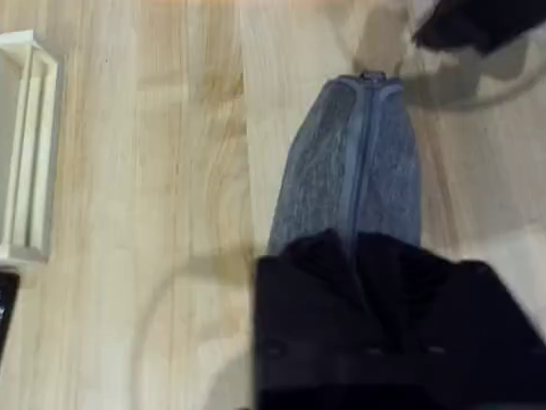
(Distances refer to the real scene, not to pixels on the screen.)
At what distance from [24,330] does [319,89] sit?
0.29 m

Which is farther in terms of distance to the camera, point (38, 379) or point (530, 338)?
point (38, 379)

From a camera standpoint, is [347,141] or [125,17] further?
[125,17]

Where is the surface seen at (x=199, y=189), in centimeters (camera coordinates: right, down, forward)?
(-5.6, -1.2, 31.2)

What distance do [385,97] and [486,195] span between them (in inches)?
4.82

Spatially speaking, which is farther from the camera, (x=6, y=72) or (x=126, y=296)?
(x=6, y=72)

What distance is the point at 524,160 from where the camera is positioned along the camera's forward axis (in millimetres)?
288

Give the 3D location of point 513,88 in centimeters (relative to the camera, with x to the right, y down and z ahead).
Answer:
(16.8, -8.2, 30.2)

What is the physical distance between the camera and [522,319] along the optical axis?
0.465 feet

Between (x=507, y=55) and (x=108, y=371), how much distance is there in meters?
0.36

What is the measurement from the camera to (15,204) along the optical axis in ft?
1.02

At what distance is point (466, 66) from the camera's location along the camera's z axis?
311 mm

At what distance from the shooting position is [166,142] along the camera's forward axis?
326mm

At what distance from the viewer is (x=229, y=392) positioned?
273 millimetres

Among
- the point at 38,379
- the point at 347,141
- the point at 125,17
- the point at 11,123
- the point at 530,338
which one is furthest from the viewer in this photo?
the point at 125,17

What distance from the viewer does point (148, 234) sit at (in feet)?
1.01

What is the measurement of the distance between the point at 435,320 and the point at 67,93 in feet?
1.11

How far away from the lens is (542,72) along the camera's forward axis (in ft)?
0.99

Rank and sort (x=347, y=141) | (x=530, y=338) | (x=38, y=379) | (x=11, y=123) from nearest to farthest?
1. (x=530, y=338)
2. (x=347, y=141)
3. (x=38, y=379)
4. (x=11, y=123)

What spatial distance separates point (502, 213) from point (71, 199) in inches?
12.41

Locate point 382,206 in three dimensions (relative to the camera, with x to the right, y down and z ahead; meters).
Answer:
(0.054, 0.001, 0.207)

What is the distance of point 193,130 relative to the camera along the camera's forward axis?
32.6 cm

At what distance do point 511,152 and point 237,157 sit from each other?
0.623 feet
